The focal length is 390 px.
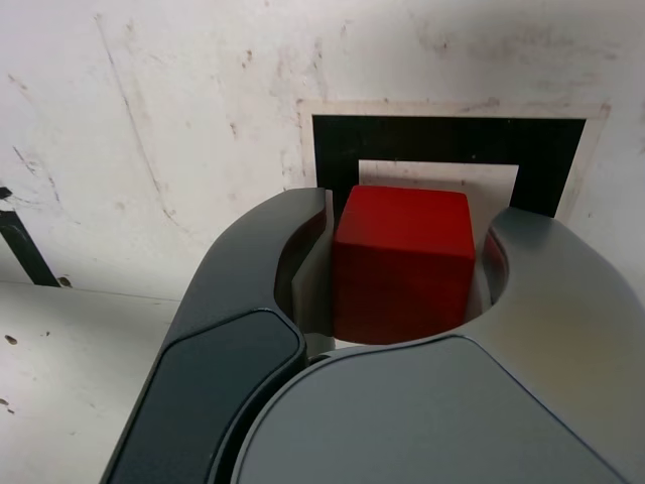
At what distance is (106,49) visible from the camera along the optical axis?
152mm

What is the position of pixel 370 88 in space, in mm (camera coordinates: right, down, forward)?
(19, -56, 143)

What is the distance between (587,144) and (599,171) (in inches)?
0.51

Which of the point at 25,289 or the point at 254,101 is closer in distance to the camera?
the point at 254,101

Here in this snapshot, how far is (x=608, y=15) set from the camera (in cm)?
11.7

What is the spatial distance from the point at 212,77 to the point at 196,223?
7.3 cm

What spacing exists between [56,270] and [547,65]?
270mm

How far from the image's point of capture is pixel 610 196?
14.9 centimetres

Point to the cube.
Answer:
[405,260]

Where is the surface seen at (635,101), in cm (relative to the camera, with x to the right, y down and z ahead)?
(10.5, -4.7, 12.9)

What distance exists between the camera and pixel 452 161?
0.153m

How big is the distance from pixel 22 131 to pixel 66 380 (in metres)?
0.224

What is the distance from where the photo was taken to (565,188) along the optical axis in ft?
0.495

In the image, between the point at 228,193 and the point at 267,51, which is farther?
the point at 228,193

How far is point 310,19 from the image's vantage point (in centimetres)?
13.2

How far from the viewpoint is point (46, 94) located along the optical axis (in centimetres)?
16.8

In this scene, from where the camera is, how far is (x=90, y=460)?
1.351 feet

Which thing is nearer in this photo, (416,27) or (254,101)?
(416,27)
